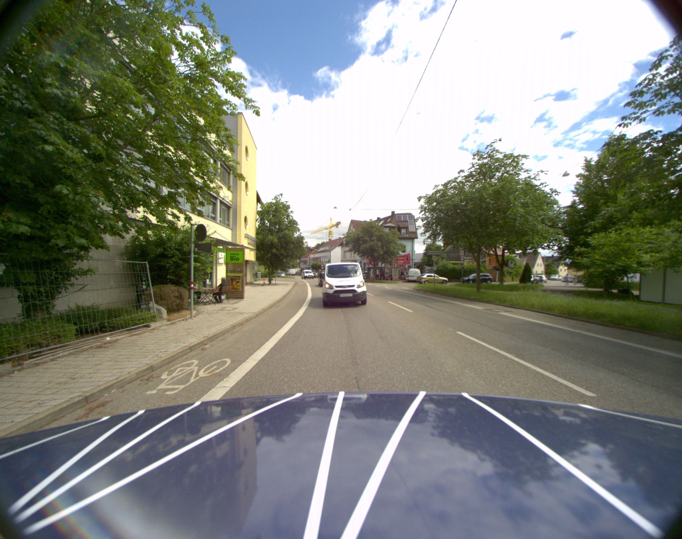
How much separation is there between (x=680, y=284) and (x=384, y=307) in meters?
15.2

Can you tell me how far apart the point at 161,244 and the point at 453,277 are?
34.6 metres

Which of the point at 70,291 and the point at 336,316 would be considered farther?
the point at 336,316

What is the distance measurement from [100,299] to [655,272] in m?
24.7

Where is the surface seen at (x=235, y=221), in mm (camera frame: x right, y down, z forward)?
(-9223, -4374, 20709)

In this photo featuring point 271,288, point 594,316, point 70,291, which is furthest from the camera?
point 271,288

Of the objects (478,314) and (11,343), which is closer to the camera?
(11,343)

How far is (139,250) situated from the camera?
8870mm

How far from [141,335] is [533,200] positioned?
18.2m

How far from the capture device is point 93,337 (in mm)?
6424

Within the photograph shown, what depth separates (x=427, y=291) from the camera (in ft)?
60.4

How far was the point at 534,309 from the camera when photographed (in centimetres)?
984

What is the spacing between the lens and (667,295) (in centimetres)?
1254

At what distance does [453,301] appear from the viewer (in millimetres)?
13306

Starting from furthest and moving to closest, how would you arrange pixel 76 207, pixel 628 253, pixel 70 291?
pixel 628 253
pixel 70 291
pixel 76 207

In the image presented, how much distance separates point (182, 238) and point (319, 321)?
6169mm

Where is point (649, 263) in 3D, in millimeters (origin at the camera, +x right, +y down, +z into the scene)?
(15096, -420, 11777)

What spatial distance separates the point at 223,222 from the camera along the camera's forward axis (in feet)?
67.1

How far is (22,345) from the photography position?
169 inches

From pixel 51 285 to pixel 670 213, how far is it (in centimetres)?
1504

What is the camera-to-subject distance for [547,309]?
935cm

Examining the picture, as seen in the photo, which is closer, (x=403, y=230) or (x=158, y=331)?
(x=158, y=331)

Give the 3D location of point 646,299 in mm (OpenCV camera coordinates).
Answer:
(17014, 1498, 13398)
